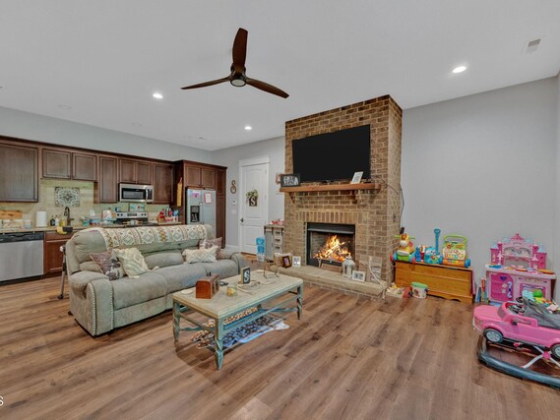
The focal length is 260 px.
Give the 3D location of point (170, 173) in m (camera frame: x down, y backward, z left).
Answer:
(-0.89, -6.17, 2.67)

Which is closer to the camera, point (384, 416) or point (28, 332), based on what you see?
point (384, 416)

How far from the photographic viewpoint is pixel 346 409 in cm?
164

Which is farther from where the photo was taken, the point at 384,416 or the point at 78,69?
the point at 78,69

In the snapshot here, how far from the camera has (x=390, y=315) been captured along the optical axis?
3091mm

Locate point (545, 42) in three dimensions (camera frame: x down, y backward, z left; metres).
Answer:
(-1.59, -2.61, -2.51)

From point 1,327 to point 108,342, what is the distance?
4.12 feet

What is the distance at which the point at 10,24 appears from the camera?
2126 millimetres

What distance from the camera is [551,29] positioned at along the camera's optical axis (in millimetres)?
2408

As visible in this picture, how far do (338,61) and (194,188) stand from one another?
440cm

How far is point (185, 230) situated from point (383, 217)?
2.91 meters

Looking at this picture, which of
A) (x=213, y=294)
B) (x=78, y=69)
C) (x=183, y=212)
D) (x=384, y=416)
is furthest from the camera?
(x=183, y=212)

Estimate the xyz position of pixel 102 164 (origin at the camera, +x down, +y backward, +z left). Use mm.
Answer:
(-896, -4946, 3508)

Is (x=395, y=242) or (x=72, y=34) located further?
(x=395, y=242)

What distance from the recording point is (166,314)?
291 cm

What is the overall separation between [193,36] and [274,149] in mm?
3736

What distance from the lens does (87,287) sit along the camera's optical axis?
2349mm

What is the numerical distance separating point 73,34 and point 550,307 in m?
4.92

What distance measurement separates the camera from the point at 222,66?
290 centimetres

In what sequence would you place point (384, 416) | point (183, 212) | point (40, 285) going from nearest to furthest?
point (384, 416) → point (40, 285) → point (183, 212)

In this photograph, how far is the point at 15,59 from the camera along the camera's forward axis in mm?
2638

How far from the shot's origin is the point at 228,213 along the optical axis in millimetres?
7000

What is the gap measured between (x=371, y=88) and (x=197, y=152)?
4.94 m
